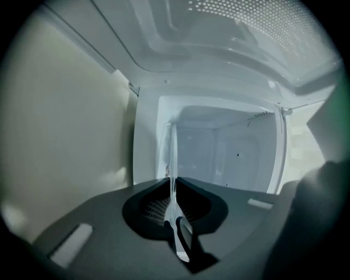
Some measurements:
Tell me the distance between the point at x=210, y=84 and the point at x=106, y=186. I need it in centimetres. 20
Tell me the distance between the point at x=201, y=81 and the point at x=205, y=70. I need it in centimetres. 2
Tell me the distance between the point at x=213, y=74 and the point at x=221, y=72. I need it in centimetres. 1
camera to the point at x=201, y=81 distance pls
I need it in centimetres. 9
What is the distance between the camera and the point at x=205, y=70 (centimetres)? 7
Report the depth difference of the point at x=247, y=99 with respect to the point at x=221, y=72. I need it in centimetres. 3
